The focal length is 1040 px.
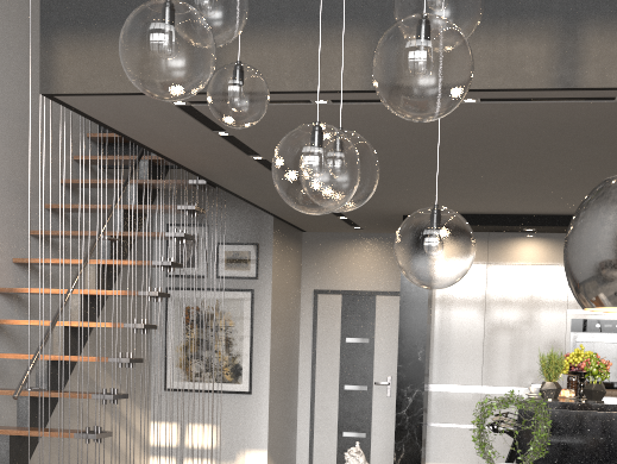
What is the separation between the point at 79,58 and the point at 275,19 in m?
1.01

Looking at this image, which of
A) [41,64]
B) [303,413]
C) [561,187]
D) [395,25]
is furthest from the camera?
[303,413]

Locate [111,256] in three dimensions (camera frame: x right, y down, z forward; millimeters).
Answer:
(-1420, 187, 7700)

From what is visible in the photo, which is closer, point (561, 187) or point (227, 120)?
point (227, 120)

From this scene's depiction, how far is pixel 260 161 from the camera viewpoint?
23.6ft

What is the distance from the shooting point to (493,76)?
16.5ft

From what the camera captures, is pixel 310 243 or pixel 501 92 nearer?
pixel 501 92

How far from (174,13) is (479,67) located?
2.68m

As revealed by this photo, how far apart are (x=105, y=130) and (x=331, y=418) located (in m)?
3.77

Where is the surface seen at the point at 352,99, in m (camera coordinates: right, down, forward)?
(0.22, -0.63, 5.36)

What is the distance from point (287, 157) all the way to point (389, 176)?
4.79 metres

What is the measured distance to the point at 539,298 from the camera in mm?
9495

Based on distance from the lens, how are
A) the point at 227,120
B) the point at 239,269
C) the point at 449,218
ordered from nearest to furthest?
the point at 449,218
the point at 227,120
the point at 239,269

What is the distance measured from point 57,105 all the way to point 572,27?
4.60 m

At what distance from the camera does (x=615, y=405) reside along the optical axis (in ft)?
20.5

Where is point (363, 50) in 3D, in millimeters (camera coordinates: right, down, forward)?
(263, -830, 5194)

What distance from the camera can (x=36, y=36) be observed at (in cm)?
809

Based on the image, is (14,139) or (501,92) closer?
(501,92)

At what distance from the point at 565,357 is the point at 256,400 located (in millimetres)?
3807

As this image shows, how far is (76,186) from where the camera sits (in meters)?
8.47

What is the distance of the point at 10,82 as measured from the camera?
7.68m

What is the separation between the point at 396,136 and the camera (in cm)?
618

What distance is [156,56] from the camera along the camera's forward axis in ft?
8.58
